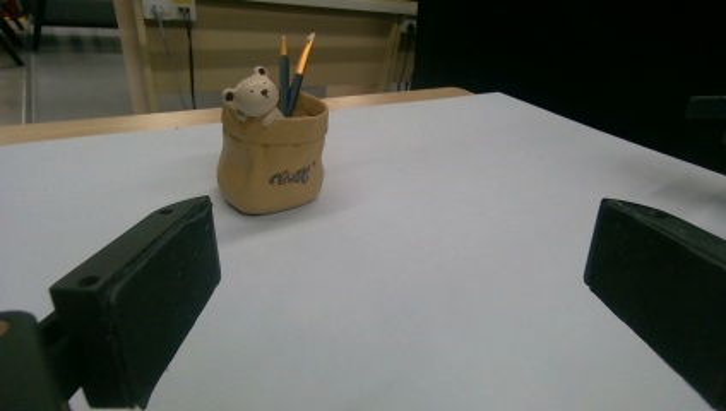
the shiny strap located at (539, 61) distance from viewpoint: Can't see any shiny strap.
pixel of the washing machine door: Washing machine door not visible.
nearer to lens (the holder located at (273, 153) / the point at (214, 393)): The point at (214, 393).
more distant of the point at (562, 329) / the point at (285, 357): The point at (562, 329).
